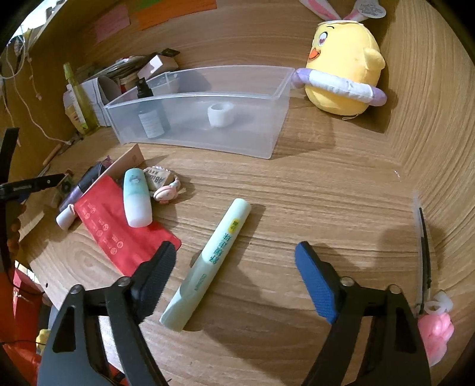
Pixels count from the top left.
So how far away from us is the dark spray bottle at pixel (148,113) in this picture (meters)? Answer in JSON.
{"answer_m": 0.193}
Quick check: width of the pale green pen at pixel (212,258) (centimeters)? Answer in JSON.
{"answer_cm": 1.6}
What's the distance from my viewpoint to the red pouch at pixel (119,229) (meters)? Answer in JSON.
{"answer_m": 0.134}
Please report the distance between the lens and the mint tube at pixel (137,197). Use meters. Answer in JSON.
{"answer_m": 0.141}
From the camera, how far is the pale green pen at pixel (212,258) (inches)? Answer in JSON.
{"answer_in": 4.4}
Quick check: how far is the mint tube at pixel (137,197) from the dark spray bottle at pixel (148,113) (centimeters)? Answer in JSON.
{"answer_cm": 11.9}
